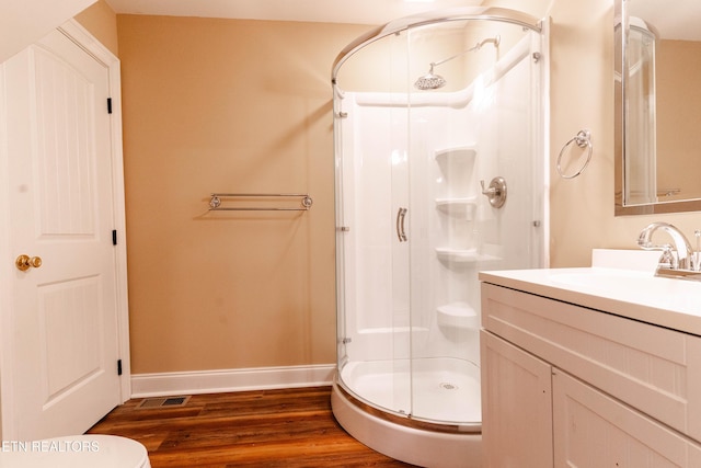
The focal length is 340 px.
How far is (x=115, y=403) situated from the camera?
2051 mm

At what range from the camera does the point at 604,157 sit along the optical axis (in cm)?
126

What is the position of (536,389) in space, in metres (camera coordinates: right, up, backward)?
(0.47, -0.40, -0.87)

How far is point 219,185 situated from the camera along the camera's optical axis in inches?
88.2

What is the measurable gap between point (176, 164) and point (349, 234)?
1.21m

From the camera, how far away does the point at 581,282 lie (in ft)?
3.42

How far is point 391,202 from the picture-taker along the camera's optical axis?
2057 millimetres

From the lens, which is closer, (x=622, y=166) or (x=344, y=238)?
(x=622, y=166)

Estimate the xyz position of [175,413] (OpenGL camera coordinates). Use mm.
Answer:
(-1002, -1030, -1954)

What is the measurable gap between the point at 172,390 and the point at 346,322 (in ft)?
3.94

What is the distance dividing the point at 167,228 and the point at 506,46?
2188 millimetres

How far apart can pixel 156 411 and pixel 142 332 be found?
495mm

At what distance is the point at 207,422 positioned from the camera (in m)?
1.85

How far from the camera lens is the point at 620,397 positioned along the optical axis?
639 millimetres

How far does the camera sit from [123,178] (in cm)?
213

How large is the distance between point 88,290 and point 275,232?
1056mm

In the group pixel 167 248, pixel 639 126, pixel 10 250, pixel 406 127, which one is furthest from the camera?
pixel 167 248

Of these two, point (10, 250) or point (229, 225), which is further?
point (229, 225)

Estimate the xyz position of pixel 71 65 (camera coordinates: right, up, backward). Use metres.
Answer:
(-1.42, 0.86, -1.74)

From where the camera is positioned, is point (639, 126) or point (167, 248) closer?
point (639, 126)

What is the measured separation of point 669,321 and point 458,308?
1.33m

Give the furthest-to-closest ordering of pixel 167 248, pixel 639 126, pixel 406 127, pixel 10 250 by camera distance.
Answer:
pixel 167 248 → pixel 406 127 → pixel 10 250 → pixel 639 126

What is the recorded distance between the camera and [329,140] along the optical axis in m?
2.30
